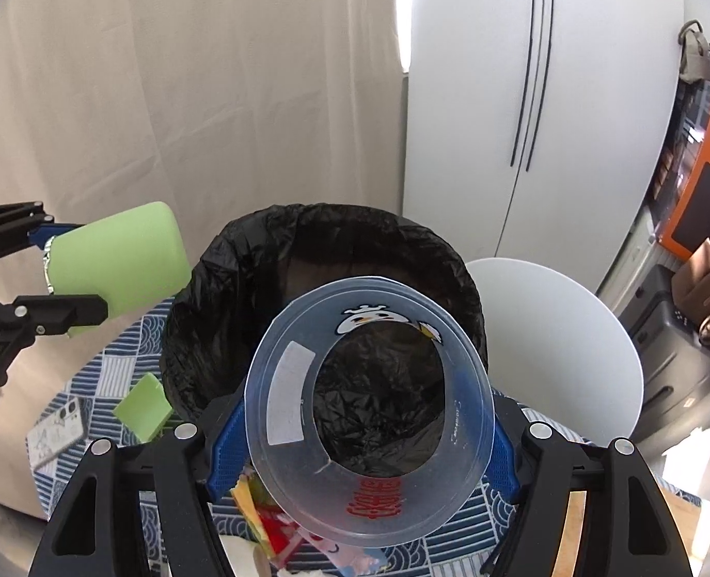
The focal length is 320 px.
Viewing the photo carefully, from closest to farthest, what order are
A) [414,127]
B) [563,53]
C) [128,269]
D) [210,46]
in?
[128,269]
[210,46]
[563,53]
[414,127]

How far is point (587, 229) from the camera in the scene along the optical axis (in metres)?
0.955

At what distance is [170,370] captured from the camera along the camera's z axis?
7.19 inches

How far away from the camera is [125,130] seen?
433 millimetres

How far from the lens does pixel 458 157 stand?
1.152m

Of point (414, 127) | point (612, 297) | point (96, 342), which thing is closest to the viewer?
point (96, 342)

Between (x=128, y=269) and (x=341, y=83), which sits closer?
(x=128, y=269)

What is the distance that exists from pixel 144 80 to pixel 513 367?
83.8 cm

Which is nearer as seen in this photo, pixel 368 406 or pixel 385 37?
pixel 368 406

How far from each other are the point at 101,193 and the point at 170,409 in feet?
1.454

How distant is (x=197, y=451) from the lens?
2.71 inches

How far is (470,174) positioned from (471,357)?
49.32 inches

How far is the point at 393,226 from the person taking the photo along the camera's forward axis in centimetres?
28.7

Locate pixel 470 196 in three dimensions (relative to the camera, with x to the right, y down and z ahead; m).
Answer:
(0.483, -0.383, 1.230)

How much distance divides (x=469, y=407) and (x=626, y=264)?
1213 mm

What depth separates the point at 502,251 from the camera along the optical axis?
1.290 metres

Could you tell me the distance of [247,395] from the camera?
0.089 metres

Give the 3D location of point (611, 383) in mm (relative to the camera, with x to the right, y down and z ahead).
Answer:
(355, 132, 320)

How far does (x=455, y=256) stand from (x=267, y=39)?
70.7cm

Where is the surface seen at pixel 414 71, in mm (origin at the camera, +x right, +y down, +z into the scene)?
(231, -845, 1016)

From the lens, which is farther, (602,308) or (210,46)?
(210,46)

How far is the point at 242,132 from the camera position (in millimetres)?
658

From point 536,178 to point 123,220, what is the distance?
1.225 m
